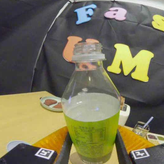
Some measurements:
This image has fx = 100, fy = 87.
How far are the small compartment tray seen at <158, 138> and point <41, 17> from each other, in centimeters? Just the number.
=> 160.5
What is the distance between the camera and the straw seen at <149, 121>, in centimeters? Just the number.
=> 42.9
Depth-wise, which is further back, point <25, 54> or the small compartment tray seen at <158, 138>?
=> point <25, 54>
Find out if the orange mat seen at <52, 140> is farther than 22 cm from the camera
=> no
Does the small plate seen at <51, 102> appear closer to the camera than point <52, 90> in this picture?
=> yes
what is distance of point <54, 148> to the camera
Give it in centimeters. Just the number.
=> 8.1
